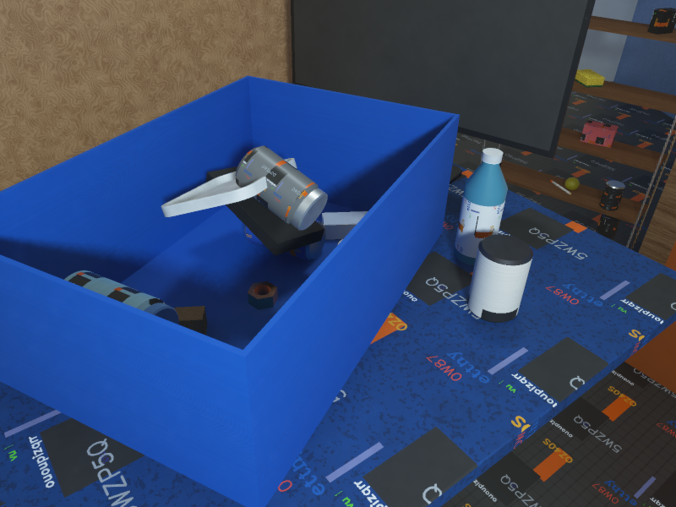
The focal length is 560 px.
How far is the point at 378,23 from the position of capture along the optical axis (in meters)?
1.075

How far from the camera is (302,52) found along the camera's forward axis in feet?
3.994

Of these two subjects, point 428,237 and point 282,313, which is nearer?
point 282,313

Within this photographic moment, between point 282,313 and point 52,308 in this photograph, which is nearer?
point 282,313

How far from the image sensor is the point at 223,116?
98.2 centimetres

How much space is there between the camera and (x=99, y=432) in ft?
2.092

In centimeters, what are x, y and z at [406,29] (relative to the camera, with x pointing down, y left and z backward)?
(-41.9, -12.8, -104.7)

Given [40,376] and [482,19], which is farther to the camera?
[482,19]

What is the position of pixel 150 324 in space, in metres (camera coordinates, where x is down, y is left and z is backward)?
(0.061, 0.159, -0.474)

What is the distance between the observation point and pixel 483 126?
3.408ft

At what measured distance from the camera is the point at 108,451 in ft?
2.024

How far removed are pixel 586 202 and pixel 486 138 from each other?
1.556 metres

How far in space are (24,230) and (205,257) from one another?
0.292 m

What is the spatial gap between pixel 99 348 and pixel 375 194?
0.605m

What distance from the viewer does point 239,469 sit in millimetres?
533

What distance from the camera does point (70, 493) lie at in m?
0.575

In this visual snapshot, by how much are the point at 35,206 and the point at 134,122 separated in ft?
2.041
